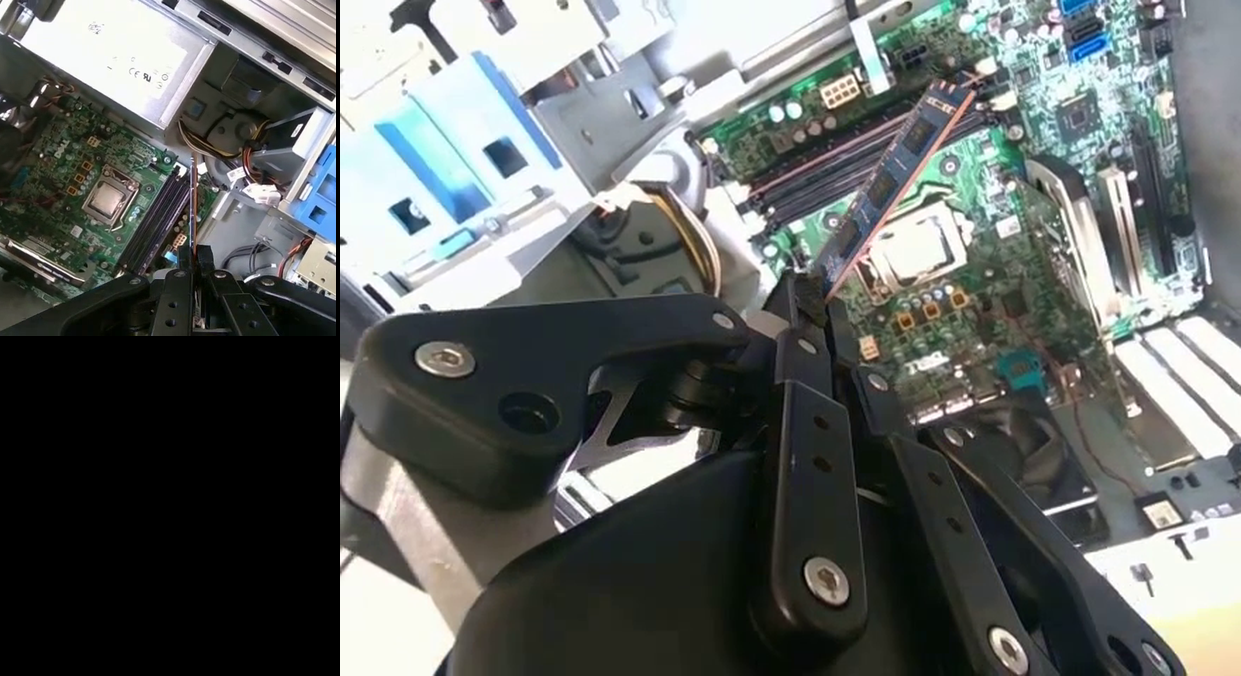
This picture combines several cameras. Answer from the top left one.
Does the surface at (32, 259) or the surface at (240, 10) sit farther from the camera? surface at (32, 259)
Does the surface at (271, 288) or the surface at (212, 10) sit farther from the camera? surface at (212, 10)
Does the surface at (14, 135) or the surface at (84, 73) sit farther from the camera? surface at (14, 135)
